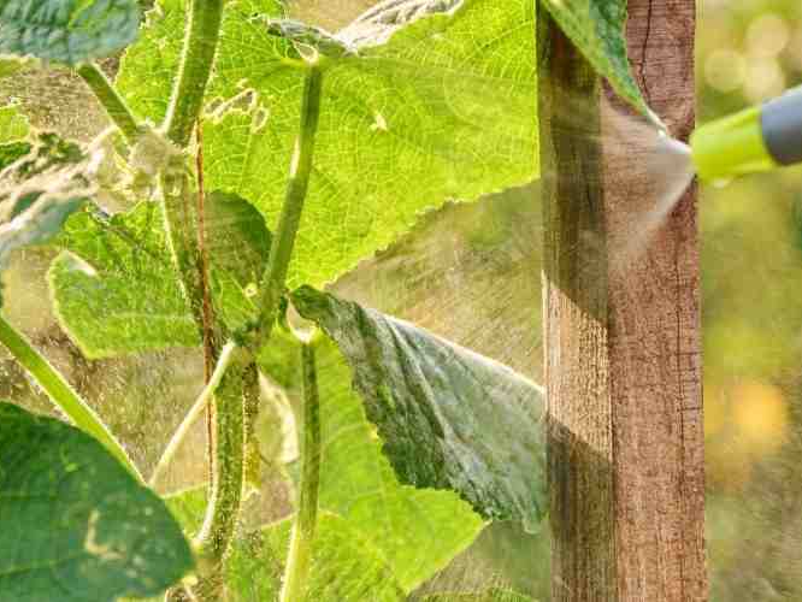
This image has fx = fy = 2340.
Let's figure out how wide the plant stem at (290,202) is. About 0.6 cm.
Q: distance between the leaf stalk at (57,388) and the plant stem at (290,202)? Approximately 8.6 cm.
